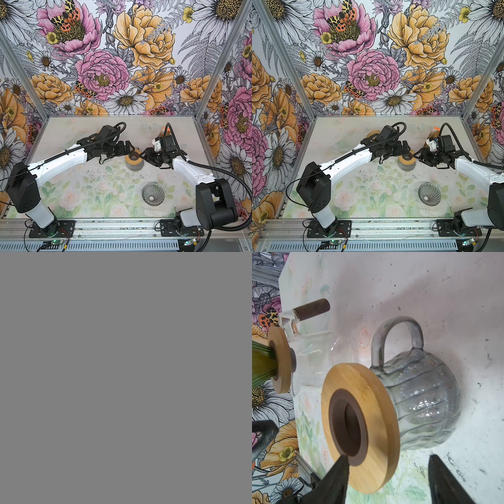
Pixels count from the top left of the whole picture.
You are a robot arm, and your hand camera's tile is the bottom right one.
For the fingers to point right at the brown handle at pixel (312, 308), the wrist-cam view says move up.
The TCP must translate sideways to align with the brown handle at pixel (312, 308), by 0.128 m to the left.
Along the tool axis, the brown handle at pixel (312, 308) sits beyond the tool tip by 0.225 m.
